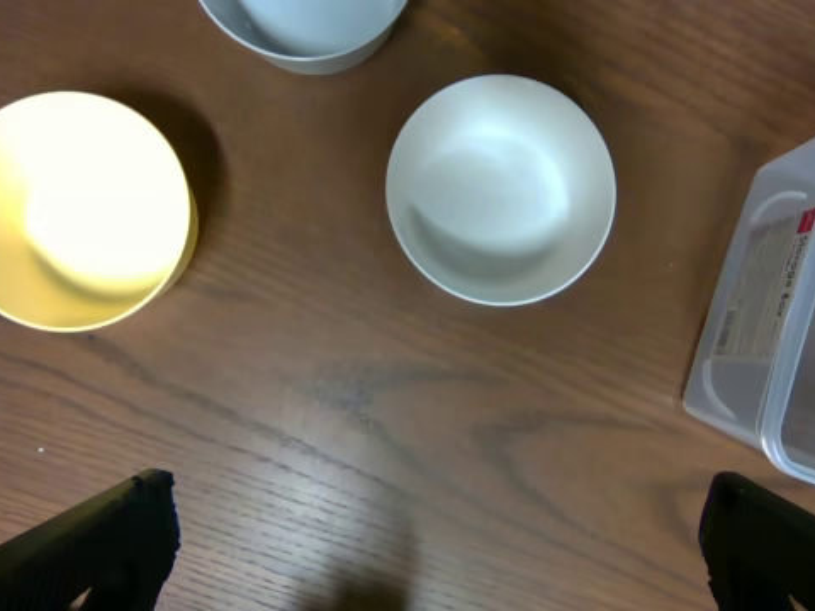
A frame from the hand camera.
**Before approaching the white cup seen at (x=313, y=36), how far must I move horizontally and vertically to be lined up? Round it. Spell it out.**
Seven centimetres left, then seven centimetres up

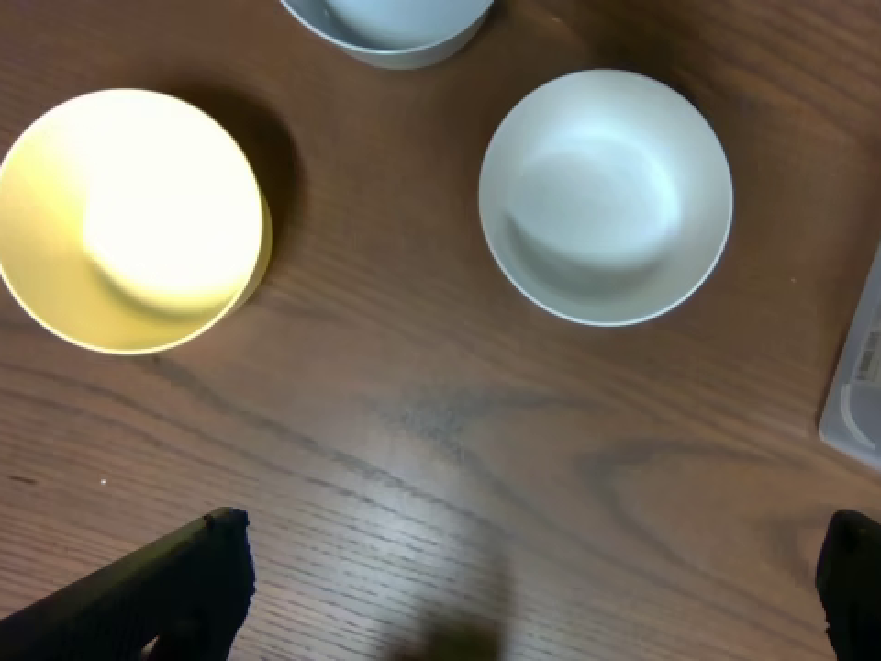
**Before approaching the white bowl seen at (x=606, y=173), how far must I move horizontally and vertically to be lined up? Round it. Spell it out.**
Four centimetres right, then one centimetre up

